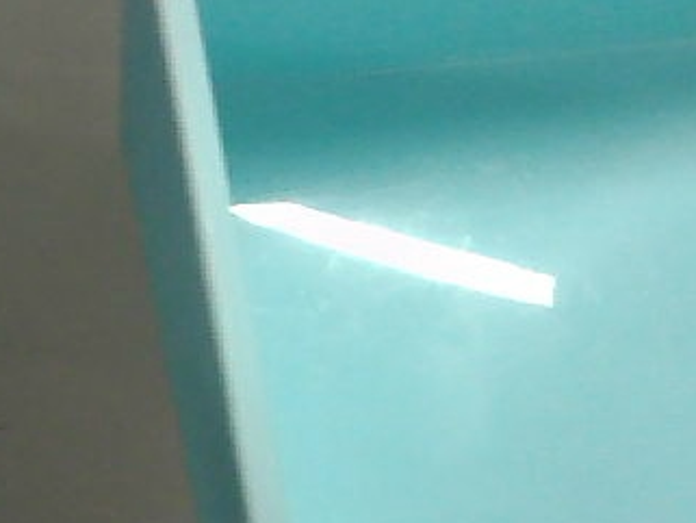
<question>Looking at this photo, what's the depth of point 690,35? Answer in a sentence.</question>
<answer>I'd estimate 25.1cm.</answer>
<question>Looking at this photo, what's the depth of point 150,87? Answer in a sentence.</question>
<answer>I'd estimate 14.2cm.</answer>
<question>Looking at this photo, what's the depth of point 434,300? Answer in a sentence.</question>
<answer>I'd estimate 21.8cm.</answer>
